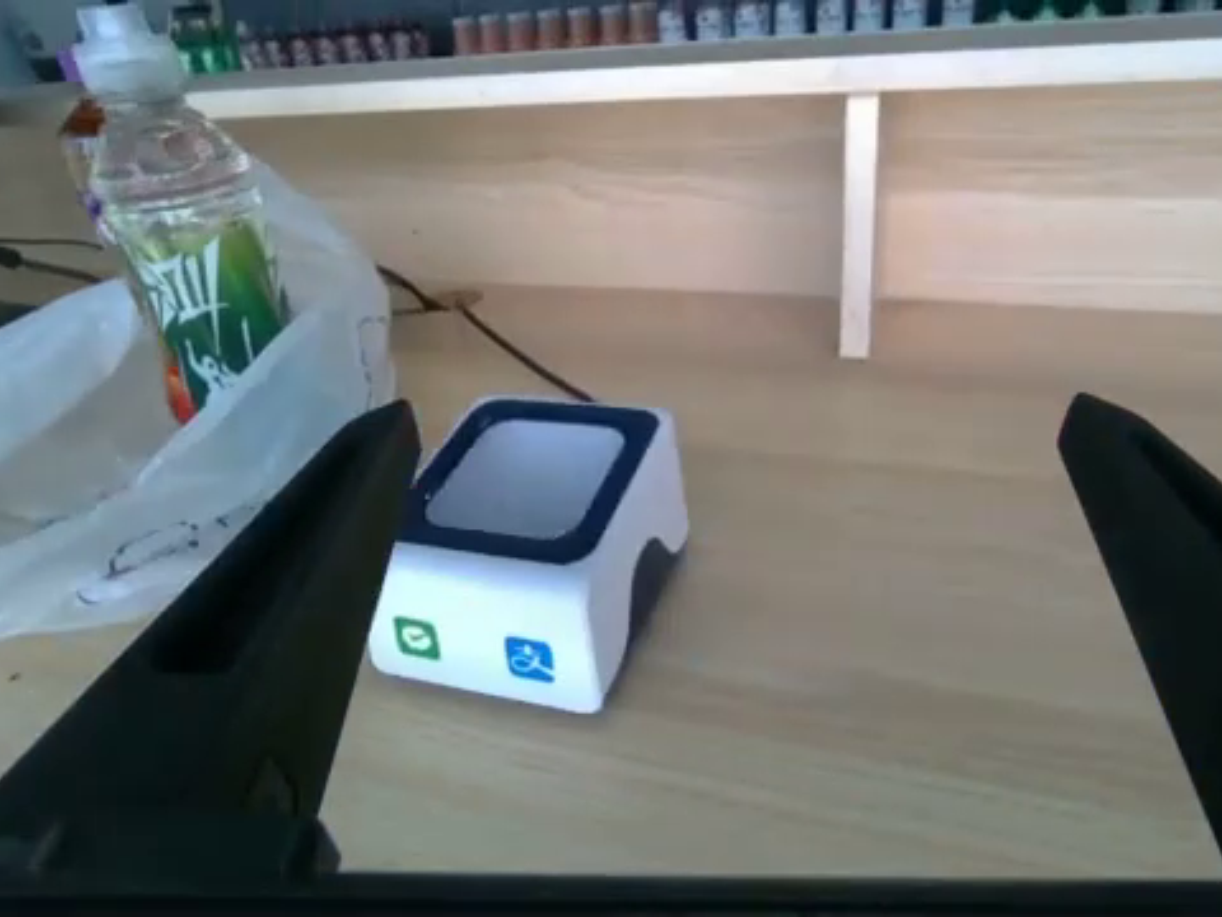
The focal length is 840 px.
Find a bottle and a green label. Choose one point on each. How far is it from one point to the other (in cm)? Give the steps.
Bottle: at (174, 182), depth ≈ 36.6 cm
Green label: at (210, 281), depth ≈ 39.1 cm
Difference across the image ≈ 3.9 cm
Depth difference = 39.1 − 36.6 = 2.5 cm
Distance = √(difference across the image² + depth difference²) = √(3.9² + 2.5²) = 4.6 cm
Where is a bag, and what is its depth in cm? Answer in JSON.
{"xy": [39, 403], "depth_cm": 47.3}
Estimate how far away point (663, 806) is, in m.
0.264
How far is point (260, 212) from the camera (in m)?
0.402
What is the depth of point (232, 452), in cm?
37.9
